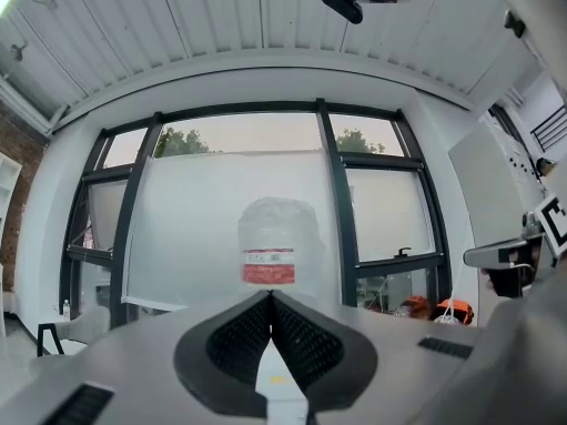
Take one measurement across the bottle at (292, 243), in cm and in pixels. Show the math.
True span ≈ 27.1 cm
Endpoints: (237, 237), (323, 247)
Span in the image = sqrt((323 - 237)^2 + (247 - 237)^2) = 87 px
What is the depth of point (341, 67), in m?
1.13
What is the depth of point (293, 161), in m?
1.27
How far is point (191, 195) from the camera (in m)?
1.23
